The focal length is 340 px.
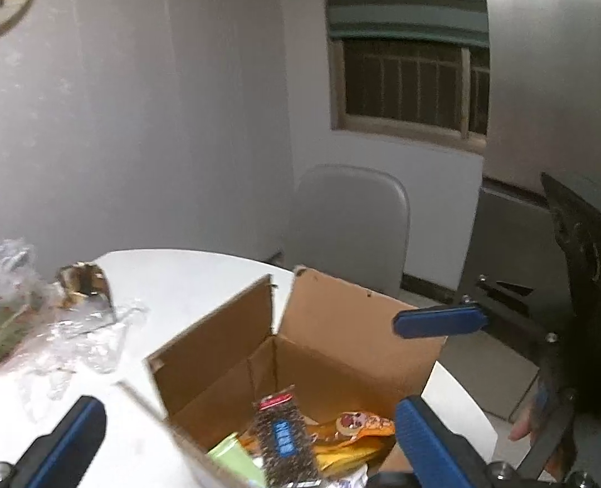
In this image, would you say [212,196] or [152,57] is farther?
[212,196]

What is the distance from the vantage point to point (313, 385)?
314 mm

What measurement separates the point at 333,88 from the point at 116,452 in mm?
1887

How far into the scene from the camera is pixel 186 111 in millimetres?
1301

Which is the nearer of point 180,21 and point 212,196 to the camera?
point 180,21

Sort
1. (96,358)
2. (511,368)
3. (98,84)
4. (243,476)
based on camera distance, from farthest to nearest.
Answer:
(511,368) → (98,84) → (96,358) → (243,476)

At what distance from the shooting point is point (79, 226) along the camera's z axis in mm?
1011

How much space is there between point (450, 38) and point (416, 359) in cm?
170.5

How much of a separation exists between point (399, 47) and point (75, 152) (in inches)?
62.97

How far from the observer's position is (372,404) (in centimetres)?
27.8

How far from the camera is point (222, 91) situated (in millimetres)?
1439

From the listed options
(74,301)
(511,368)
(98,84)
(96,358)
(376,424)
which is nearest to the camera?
(376,424)

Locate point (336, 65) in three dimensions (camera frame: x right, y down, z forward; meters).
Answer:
(0.228, -0.997, 1.710)

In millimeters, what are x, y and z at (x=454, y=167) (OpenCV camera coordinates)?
(802, -419, 1624)

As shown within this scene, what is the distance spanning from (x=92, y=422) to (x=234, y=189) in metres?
1.65

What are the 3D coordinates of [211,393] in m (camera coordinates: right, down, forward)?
(-0.074, 0.125, 0.260)

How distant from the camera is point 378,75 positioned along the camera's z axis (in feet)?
5.53

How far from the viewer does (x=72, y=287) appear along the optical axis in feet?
1.55

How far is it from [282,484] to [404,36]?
1.84m

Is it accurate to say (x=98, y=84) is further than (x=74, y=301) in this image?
Yes

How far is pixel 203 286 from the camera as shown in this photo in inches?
23.64

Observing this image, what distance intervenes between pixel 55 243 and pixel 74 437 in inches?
45.29

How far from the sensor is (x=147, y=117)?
115.4cm
